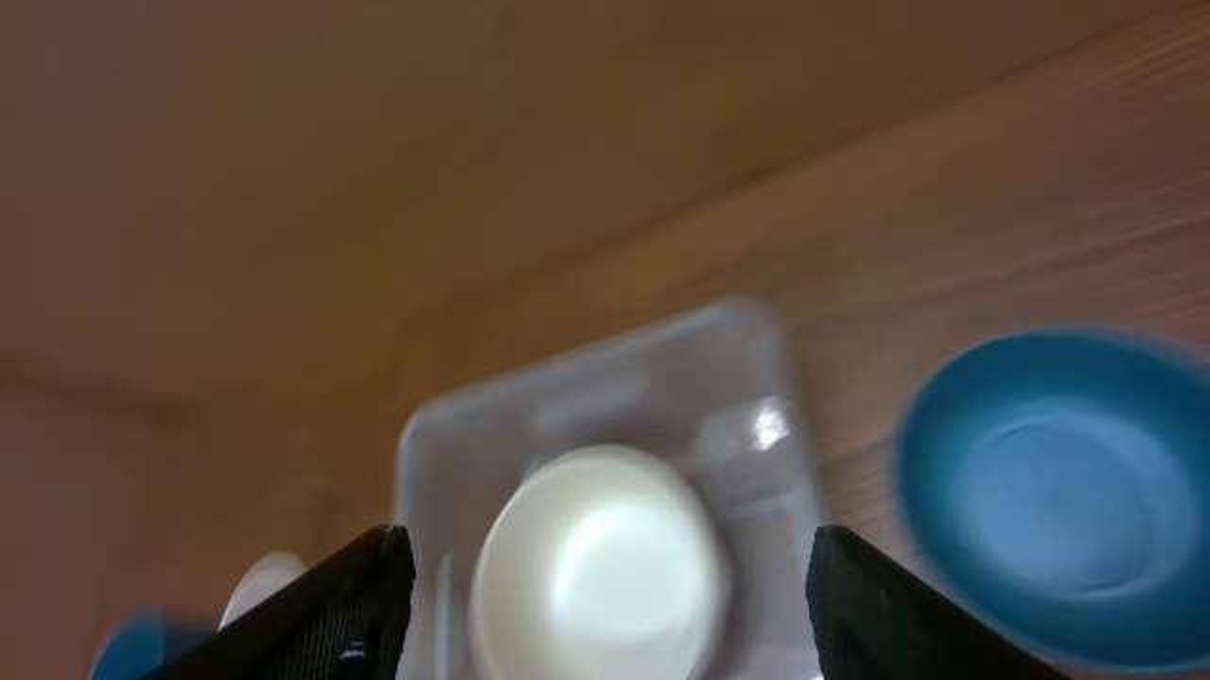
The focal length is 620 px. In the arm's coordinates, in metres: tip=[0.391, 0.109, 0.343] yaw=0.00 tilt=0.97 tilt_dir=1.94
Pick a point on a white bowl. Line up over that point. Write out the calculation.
White bowl: pixel (598, 588)
Where the gripper would land: (874, 615)
Offset right in the image ≈ -0.176 m
Offset up in the image ≈ 0.020 m
Image right, in the arm's axes = (cos(yaw), sin(yaw)) = (cos(0.00), sin(0.00)) = (1.000, 0.000)
Image up, in the arm's axes = (-sin(yaw), cos(yaw)) = (0.000, 1.000)
Move = offset right · image right + offset up · image up = -0.176 · (1.000, 0.000) + 0.020 · (0.000, 1.000) = (-0.176, 0.020) m
Target = tip + move = (0.391, 0.109) + (-0.176, 0.020) = (0.215, 0.129) m
Distance to move = √((-0.176)² + 0.020²) = 0.177 m
Already lined up (within 0.02 m)? 0.177 ≥ 0.02, so no
